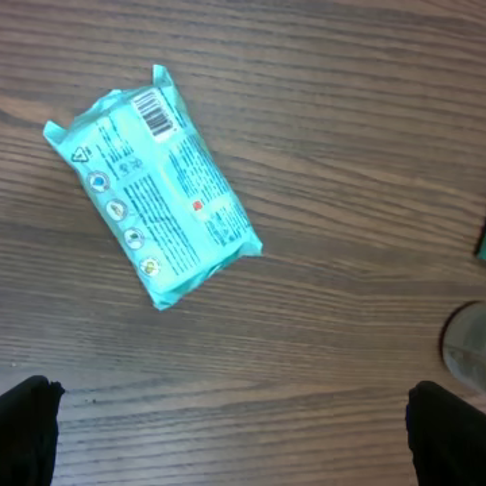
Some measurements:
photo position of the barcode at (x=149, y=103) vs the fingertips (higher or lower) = higher
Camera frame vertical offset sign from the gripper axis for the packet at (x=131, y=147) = up
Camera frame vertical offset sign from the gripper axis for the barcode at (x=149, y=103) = up
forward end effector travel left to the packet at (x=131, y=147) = 18.1 cm
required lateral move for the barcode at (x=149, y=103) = left
